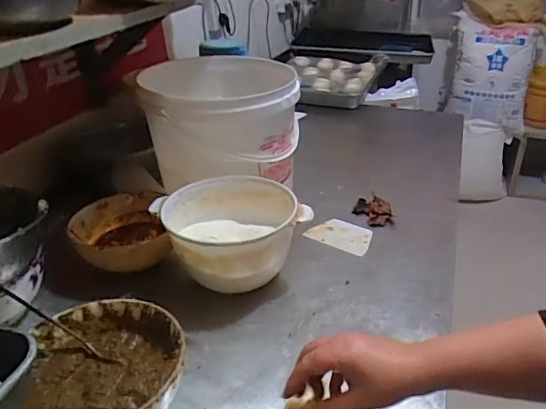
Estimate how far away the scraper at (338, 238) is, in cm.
83.3
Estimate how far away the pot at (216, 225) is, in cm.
70.4
